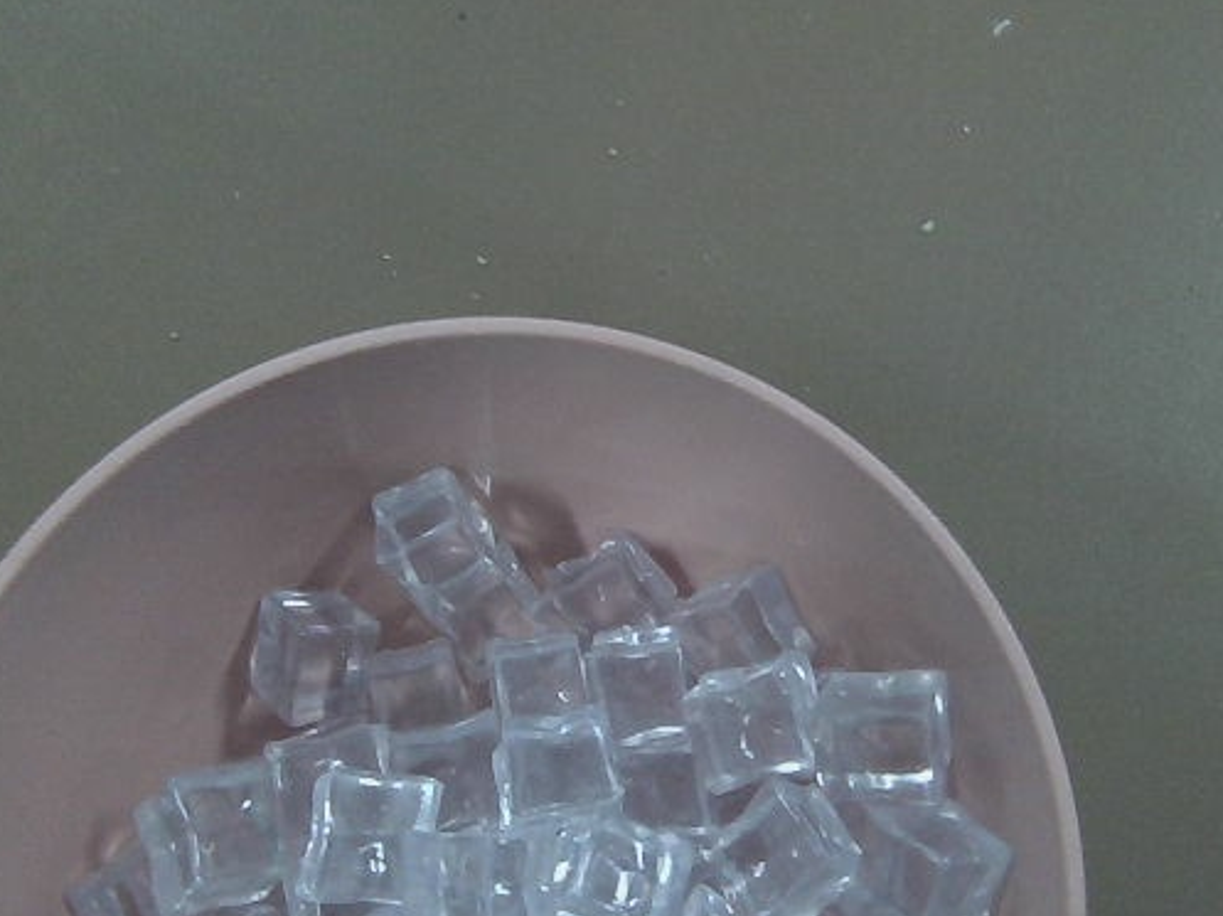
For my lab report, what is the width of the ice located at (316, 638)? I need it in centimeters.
A grasp on the ice located at (316, 638) requires a jaw opening of about 2.3 cm.
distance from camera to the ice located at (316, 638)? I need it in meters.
The range from the camera to the ice located at (316, 638) is 0.238 m.
